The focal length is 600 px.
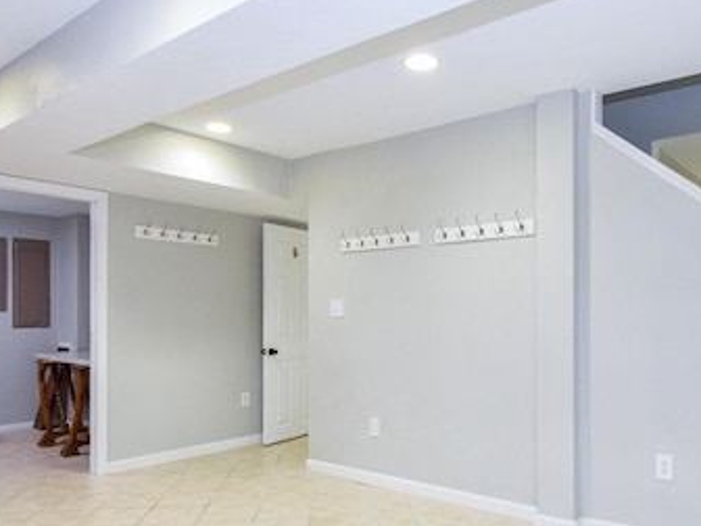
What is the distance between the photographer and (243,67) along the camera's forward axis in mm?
2330

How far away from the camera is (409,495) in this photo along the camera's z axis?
3775 mm

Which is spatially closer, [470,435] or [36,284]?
[470,435]

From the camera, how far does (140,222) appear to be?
4904 mm

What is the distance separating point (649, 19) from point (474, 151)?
1.37 meters

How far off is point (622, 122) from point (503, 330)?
6.01 feet

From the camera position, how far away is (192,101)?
270 centimetres

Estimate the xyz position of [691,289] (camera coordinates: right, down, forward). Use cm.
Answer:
(167, 13, 279)

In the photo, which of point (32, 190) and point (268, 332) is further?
point (268, 332)

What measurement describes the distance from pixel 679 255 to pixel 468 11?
1549 mm

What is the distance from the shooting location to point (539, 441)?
3131mm

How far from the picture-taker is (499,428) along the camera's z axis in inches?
133

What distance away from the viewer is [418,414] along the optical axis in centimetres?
381

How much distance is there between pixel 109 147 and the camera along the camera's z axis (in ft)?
12.6

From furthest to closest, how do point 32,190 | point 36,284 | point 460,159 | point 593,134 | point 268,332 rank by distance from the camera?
point 36,284
point 268,332
point 32,190
point 460,159
point 593,134

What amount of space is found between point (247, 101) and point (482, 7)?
155 centimetres

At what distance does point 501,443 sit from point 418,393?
66 cm

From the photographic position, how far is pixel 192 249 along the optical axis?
17.1 ft

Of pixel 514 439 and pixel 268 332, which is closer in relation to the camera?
pixel 514 439

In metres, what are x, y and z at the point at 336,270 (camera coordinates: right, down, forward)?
(-0.08, 0.06, 4.37)

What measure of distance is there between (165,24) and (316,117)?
168 cm

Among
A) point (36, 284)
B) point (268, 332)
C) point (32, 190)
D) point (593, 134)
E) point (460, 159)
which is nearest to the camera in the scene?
point (593, 134)

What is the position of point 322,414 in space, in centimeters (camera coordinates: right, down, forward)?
(-19, 112, 439)
